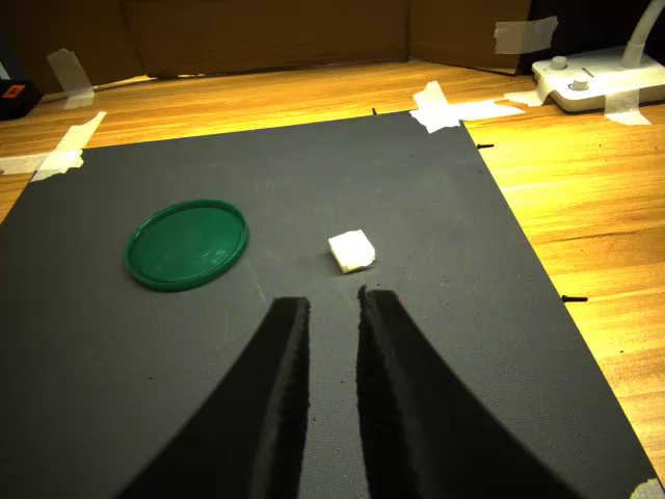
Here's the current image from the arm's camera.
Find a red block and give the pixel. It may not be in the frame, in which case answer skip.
skip
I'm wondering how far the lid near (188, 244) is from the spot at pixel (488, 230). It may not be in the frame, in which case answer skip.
Straight line: 0.180 meters.
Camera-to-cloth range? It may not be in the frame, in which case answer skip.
skip
